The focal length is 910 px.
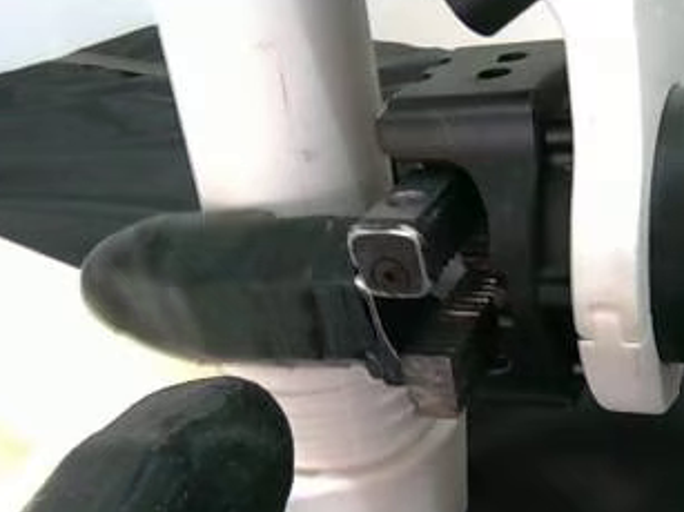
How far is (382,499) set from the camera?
18.9 cm

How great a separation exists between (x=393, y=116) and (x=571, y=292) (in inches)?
1.55

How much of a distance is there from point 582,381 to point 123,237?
0.301ft

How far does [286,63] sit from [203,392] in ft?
0.277

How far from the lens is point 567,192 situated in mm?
126

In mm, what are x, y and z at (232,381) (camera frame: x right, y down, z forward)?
(-11, 13, 97)

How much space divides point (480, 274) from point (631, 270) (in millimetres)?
31

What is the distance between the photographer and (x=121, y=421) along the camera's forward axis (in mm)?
84

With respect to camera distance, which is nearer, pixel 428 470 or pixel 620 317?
pixel 620 317

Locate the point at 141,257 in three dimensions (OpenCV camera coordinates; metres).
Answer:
(-0.036, 0.001, 0.172)

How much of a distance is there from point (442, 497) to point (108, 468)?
0.136m

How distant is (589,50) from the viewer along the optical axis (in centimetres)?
11.5

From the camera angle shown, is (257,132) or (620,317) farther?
(257,132)

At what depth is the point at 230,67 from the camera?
164mm

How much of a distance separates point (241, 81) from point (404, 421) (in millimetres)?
75

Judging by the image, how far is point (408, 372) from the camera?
137 mm

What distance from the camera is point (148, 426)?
8.2 cm

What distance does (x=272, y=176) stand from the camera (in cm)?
16.8

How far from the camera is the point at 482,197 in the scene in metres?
0.132

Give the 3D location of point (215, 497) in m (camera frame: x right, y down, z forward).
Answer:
(-0.011, 0.022, 0.082)
